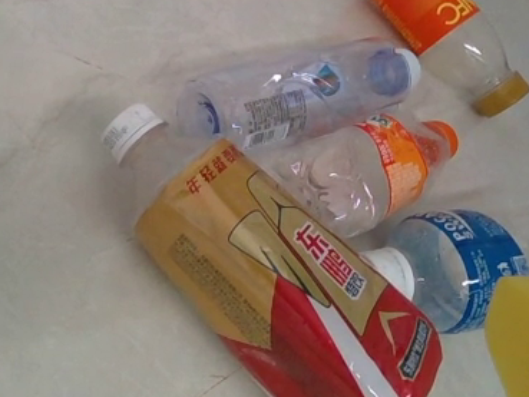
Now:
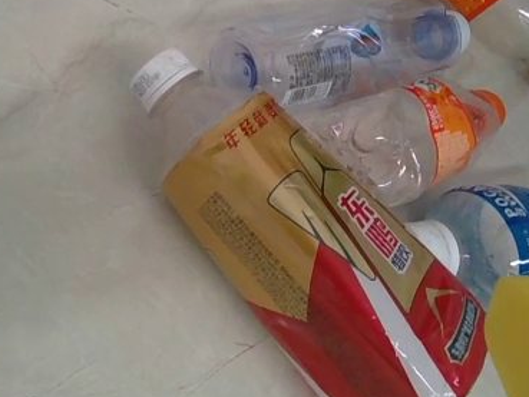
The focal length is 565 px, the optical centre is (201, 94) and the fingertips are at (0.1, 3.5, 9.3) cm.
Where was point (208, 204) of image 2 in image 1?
[176, 246]
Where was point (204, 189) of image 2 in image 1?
[171, 232]
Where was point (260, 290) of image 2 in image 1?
[227, 323]
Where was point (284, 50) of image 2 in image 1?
[242, 98]
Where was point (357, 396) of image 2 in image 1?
out of view
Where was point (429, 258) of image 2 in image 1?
[382, 284]
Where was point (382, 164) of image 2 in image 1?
[340, 197]
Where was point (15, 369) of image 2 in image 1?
out of view
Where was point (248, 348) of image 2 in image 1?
[222, 380]
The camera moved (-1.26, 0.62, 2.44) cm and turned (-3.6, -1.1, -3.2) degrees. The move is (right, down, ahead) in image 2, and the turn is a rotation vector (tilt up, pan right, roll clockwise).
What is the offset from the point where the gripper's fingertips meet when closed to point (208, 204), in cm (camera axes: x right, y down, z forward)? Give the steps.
Match in image 1: (176, 246)
Lens distortion: small
Without the rotation = (176, 246) rotated by (3.6, 1.1, 3.2) degrees = (180, 207)
Disparity in x = 180 − 208 = -28 px
Pixels from centre = 180 − 201 = -21 px
Depth = (focal length × move right − pixels from centre × move ahead) ÷ disparity = (565 × (-1.26) − (-21) × 2.44) ÷ (-28) = (-711.9 − (-51.24)) ÷ (-28) = -660.66 ÷ (-28) = 23.6 cm
Right of the camera = (x − centre x) × depth ÷ focal length = (208 − 201) × 23.6 ÷ 565 = 0.3 cm
Down from the camera = (y − centre y) × depth ÷ focal length = (204 − 94) × 23.6 ÷ 565 = 4.6 cm
Offset = (right, down, depth) − fingertips = (0.3, 4.6, 23.6) − (0.1, 3.5, 9.3) = (0.2, 1.1, 14.3) cm
Between the fingers? no
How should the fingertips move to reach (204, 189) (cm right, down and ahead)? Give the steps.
Match in image 1: (171, 232)
Lens distortion: small
Without the rotation = (171, 232) rotated by (3.6, 1.1, 3.2) degrees = (176, 193)
Disparity in x = 176 − 204 = -28 px
Pixels from centre = 176 − 201 = -25 px
Depth = (focal length × move right − pixels from centre × move ahead) ÷ disparity = (565 × (-1.26) − (-25) × 2.44) ÷ (-28) = (-711.9 − (-61)) ÷ (-28) = -650.9 ÷ (-28) = 23.2 cm
Right of the camera = (x − centre x) × depth ÷ focal length = (204 − 201) × 23.2 ÷ 565 = 0.1 cm
Down from the camera = (y − centre y) × depth ÷ focal length = (189 − 94) × 23.2 ÷ 565 = 3.9 cm
Offset = (right, down, depth) − fingertips = (0.1, 3.9, 23.2) − (0.1, 3.5, 9.3) = (0.0, 0.4, 13.9) cm
Between the fingers? no
